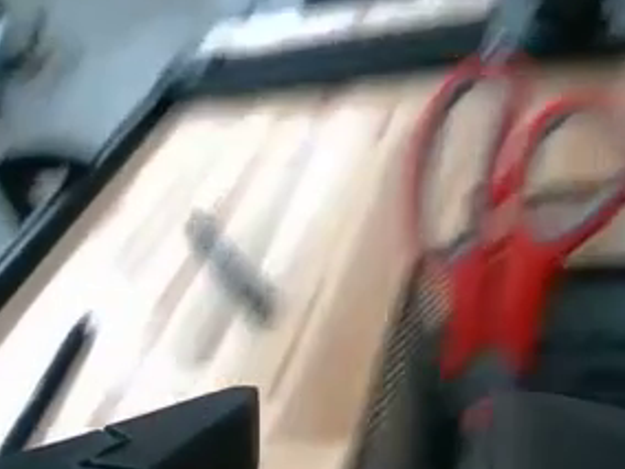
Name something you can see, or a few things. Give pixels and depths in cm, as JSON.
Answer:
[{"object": "scissors", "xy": [505, 230], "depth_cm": 22.9}]

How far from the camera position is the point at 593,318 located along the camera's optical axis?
1.090 ft

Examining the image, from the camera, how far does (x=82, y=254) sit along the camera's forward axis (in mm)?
515

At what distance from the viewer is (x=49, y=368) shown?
1.329 feet

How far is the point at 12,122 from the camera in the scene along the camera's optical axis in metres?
3.329

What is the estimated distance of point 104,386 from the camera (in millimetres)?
389

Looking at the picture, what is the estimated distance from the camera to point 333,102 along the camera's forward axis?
607mm

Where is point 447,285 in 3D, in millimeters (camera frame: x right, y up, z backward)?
(44, -17, -231)

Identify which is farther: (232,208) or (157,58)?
(157,58)

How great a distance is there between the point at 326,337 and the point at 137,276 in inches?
6.25

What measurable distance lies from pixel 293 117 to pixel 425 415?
0.412m

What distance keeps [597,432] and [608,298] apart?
28.3 centimetres

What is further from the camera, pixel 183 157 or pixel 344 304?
pixel 183 157

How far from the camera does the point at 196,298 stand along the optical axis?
0.434m

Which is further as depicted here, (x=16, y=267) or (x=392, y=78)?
(x=392, y=78)

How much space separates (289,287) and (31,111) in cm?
326.7

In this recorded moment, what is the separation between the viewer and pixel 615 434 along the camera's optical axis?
76 millimetres

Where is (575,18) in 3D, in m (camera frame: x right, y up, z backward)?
(0.198, 0.161, -0.549)
